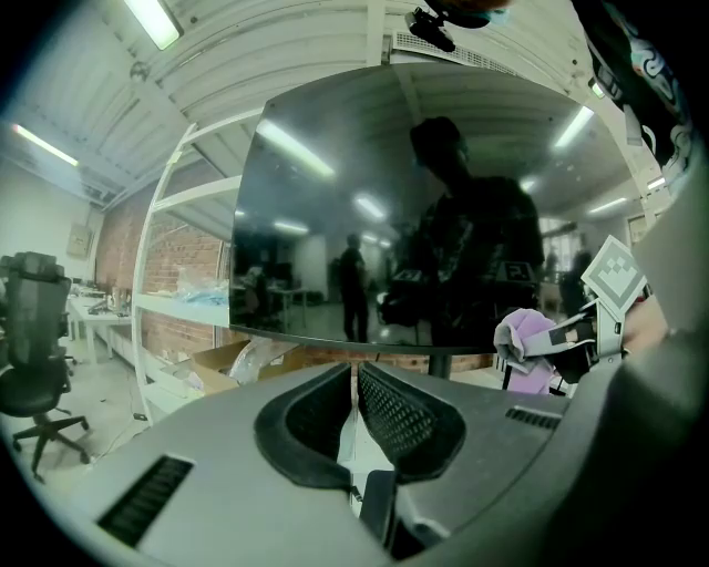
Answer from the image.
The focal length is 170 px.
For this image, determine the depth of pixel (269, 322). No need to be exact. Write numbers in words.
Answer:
thirty-one centimetres
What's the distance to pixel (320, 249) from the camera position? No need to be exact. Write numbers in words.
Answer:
twenty-nine centimetres
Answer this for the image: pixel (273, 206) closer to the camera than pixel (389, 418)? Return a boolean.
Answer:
false
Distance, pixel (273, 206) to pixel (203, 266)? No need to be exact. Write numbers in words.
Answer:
one hundred thirty-six centimetres
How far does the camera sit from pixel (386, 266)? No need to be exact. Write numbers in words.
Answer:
twenty-six centimetres
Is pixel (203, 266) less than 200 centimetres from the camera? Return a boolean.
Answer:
true
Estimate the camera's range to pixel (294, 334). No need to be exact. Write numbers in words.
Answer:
thirty centimetres
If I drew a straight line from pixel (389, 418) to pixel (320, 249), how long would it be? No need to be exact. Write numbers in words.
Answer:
twenty-six centimetres
